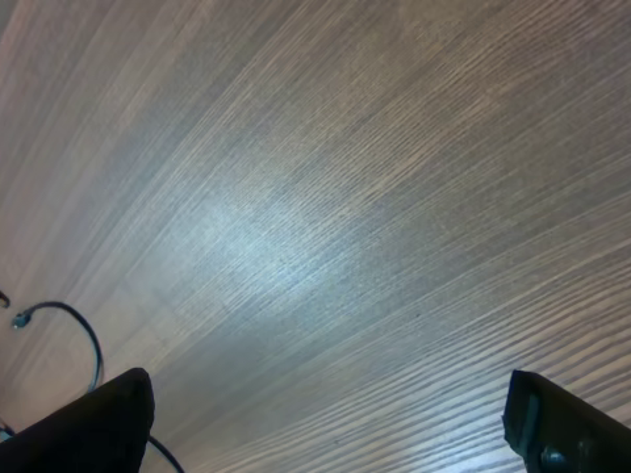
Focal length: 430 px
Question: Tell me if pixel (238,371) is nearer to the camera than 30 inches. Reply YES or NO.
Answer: YES

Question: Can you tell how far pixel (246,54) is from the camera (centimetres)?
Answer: It's about 34.7 centimetres away.

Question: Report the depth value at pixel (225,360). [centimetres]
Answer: Pixel (225,360) sits about 44.1 centimetres away.

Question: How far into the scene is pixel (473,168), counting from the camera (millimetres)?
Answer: Estimated at 293 millimetres.

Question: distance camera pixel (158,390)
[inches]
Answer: 19.6 inches.

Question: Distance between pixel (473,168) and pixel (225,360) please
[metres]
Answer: It's about 0.305 metres.

